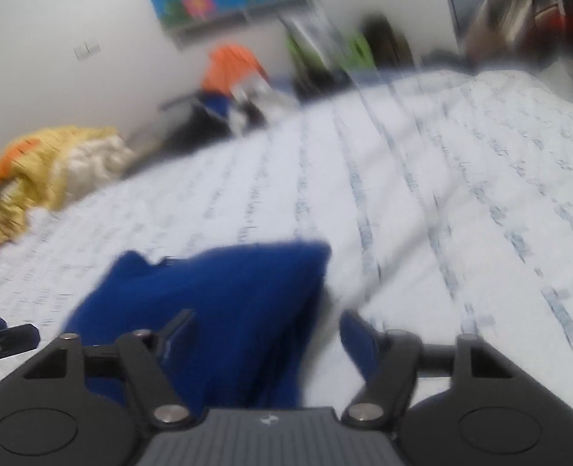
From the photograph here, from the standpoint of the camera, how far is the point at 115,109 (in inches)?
75.49

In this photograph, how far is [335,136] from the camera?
1.735ft

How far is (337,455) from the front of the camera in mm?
45

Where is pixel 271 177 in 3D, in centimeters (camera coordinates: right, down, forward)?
(-2.1, -7.7, 46.2)

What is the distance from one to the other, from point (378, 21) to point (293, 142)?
2424mm

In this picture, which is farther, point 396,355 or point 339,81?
point 339,81

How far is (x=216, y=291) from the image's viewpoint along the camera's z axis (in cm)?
22.4

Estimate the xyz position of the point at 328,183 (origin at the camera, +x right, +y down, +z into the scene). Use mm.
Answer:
(51, -59, 392)

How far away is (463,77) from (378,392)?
2.430 feet

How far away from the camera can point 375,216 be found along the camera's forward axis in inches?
12.04

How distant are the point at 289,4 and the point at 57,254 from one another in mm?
2414

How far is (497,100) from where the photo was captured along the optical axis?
0.464 meters

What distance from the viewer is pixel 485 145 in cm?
35.3

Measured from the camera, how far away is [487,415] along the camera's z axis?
49 millimetres

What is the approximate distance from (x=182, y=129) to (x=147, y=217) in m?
0.411

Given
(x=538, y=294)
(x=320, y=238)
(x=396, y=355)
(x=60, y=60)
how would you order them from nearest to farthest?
(x=396, y=355), (x=538, y=294), (x=320, y=238), (x=60, y=60)

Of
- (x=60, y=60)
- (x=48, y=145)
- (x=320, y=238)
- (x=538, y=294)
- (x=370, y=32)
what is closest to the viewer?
(x=538, y=294)

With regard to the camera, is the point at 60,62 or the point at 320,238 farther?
the point at 60,62

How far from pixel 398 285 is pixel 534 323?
10.4 cm

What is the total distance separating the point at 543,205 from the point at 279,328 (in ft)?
0.841

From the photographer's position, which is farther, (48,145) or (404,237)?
(48,145)

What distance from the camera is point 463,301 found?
197 mm

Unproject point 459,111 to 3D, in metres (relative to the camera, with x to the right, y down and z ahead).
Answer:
(0.286, -0.200, 0.468)
